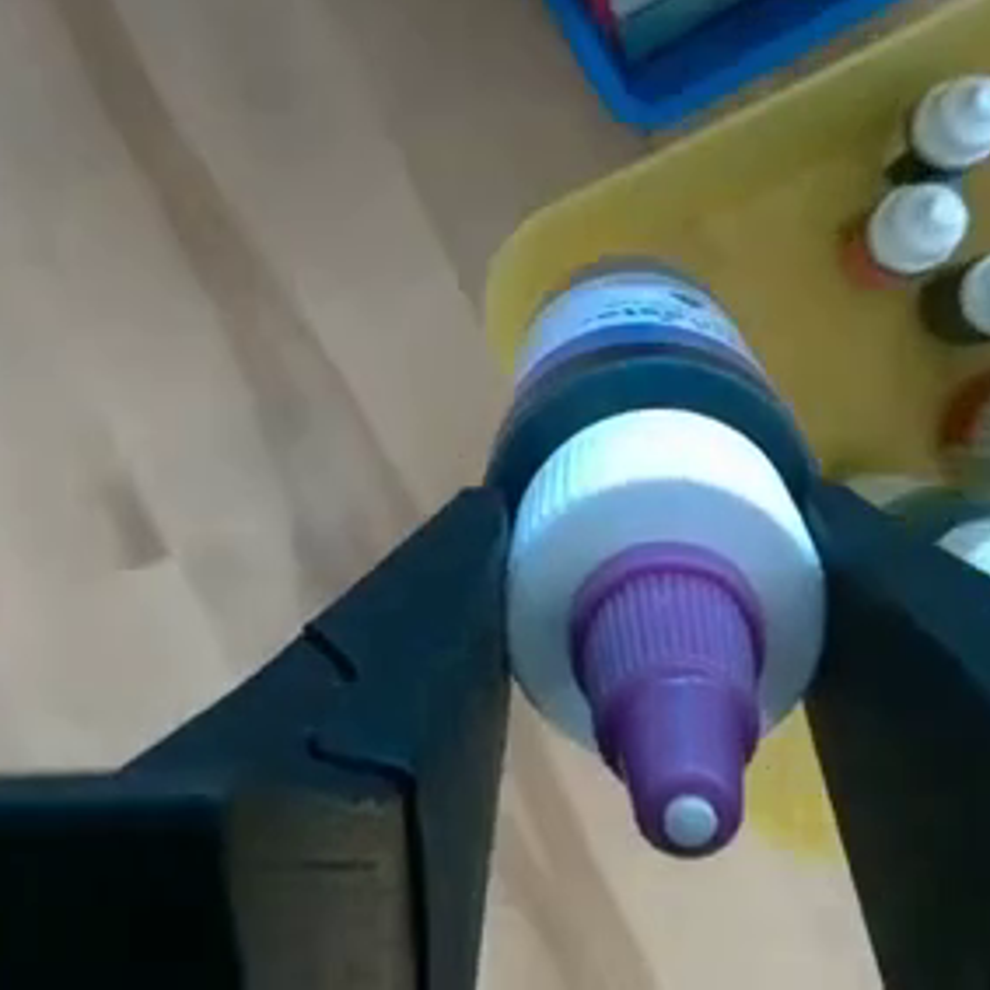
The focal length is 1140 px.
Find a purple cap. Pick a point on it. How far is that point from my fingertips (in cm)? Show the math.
Where the fingertips would meet: pixel (671, 553), depth ~ 10.9 cm
Purple cap: pixel (666, 634), depth ~ 8.0 cm
Ahead = object depth - fingertip depth = 8.0 - 10.9 = -2.9 cm
Right of the fingertips ~ -0.3 cm
Down from the fingertips ~ 0.1 cm
Total distance = sqrt(ahead**2 + right**2 + down**2) = sqrt((-2.9)**2 + (-0.3)**2 + 0.1**2) = 2.9 cm
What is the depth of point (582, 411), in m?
0.103
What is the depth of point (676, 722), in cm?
7.3
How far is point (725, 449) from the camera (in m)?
0.092
